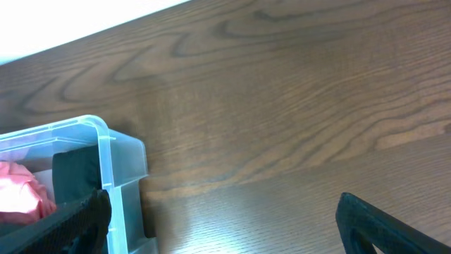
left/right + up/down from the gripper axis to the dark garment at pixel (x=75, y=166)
Left 0.236 m and down 0.137 m.
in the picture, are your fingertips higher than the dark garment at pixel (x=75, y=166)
No.
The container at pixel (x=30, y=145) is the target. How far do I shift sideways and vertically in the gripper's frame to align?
Left 0.283 m and down 0.092 m.
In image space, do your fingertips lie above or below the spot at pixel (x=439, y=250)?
Above.
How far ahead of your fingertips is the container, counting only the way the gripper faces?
0.214 m.
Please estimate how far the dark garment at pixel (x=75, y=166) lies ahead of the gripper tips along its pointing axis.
0.227 m.
